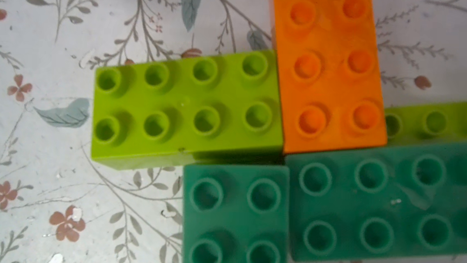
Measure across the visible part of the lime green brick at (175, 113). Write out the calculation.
True size ≈ 6.9 cm
Endpoints: (92, 121), (279, 104)
Apparent size = sqrt((279 - 92)^2 + (121 - 104)^2) = 188 px
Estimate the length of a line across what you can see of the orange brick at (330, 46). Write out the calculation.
True size ≈ 3.2 cm
Endpoints: (277, 51), (376, 43)
Apparent size = sqrt((376 - 277)^2 + (51 - 43)^2) = 99 px
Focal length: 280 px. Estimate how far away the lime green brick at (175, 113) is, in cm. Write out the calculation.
Depth = focal length * true size / apparent size = 280 * 6.9 / 188 = 10.3 cm
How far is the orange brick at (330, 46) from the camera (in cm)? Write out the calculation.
Depth = focal length * true size / apparent size = 280 * 3.2 / 99 = 9.1 cm
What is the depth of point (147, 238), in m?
0.13
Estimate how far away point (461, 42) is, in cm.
12.3
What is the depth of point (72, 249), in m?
0.13
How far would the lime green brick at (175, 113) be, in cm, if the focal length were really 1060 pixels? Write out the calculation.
Depth = focal length * true size / apparent size = 1060 * 6.9 / 188 = 38.9 cm
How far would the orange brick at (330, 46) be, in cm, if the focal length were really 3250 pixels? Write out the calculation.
Depth = focal length * true size / apparent size = 3250 * 3.2 / 99 = 105.1 cm
